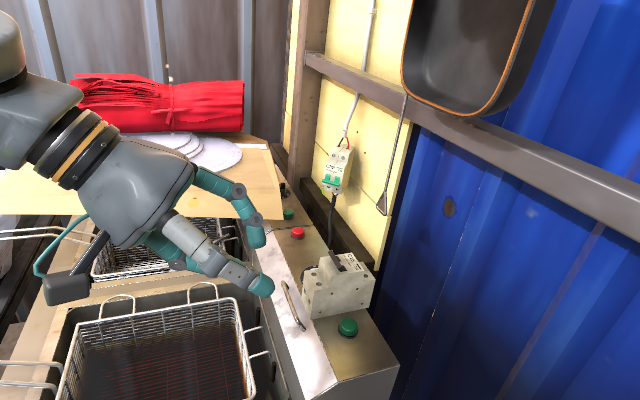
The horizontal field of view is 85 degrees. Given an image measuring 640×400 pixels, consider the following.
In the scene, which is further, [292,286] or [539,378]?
[292,286]

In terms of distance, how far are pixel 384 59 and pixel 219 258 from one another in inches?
16.89

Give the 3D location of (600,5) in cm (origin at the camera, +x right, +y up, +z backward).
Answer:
(23.1, 16.0, -28.7)

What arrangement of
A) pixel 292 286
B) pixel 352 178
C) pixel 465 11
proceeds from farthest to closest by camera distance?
pixel 352 178 → pixel 292 286 → pixel 465 11

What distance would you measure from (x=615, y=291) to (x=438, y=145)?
0.254 meters

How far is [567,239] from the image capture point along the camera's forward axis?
0.327 meters

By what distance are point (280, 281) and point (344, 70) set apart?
35.5cm

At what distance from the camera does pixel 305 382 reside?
375mm

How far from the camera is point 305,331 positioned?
0.420 metres

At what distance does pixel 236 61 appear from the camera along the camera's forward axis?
1.009 m

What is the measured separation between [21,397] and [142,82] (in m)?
0.658

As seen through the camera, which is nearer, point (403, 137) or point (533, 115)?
point (533, 115)

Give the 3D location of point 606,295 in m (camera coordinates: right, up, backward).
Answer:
(0.237, -0.079, -0.288)

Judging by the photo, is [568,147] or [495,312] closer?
[568,147]

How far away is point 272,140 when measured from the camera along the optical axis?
3.827 feet

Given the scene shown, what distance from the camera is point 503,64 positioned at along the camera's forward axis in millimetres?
279

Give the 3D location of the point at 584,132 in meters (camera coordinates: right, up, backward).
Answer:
(0.232, 0.059, -0.306)

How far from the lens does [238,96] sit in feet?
2.620

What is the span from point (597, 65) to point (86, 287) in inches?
17.30

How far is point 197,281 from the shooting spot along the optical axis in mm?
569

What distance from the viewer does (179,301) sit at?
21.89 inches

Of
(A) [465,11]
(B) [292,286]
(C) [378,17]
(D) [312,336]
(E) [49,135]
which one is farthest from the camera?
(C) [378,17]

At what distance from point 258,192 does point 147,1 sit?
2.009 ft
